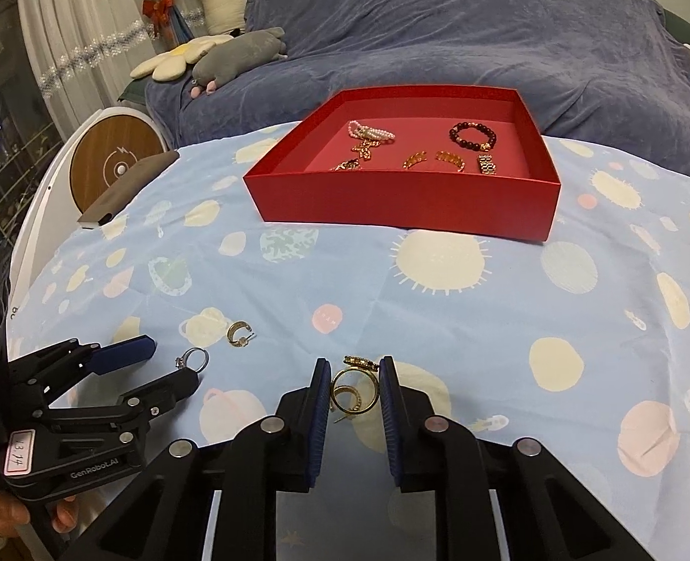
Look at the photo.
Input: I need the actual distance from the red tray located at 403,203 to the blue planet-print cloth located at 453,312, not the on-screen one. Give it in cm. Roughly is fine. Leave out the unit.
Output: 8
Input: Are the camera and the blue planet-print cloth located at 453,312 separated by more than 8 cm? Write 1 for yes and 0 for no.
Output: 1
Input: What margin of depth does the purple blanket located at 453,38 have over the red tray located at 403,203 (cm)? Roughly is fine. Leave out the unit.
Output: 56
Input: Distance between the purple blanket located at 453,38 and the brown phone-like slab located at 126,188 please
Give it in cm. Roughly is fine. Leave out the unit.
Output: 107
